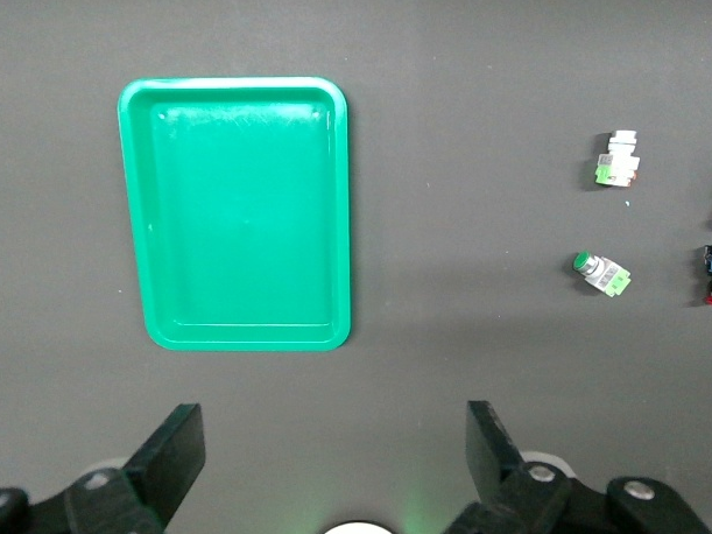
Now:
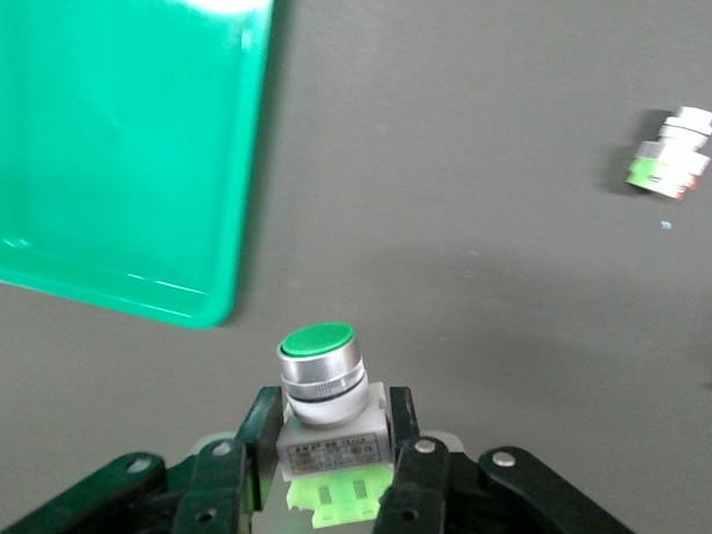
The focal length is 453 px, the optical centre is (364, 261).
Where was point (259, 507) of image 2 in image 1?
on the gripper
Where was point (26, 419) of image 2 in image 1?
[280, 478]
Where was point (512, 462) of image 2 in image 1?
on the gripper
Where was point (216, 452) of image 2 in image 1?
on the gripper
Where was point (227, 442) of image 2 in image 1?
on the gripper
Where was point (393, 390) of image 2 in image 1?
on the gripper
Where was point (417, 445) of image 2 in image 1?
on the gripper
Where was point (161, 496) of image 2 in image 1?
on the gripper
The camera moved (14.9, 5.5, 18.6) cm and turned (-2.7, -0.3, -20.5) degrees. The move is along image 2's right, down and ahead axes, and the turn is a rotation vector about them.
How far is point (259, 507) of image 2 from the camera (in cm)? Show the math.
Same point in image 1: it moves with the camera, so can't triangulate
Depth by eye ≈ 12.7 cm
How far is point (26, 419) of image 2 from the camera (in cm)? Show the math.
Same point in image 1: (280, 478)
Lens distortion: small
Corrected for the turn = (280, 478) rotated by (2.7, 0.3, 20.5) degrees = (219, 411)
Shift in x = 219 - 26 = 193 px
Pixels from centre = 219 - 364 = -145 px
Depth = (focal length * move right - pixels from centre * move ahead) / shift = (453 * 14.9 - (-145) * 18.6) / 193 = (6749.7 - (-2697)) / 193 = 9446.7 / 193 = 48.9 cm
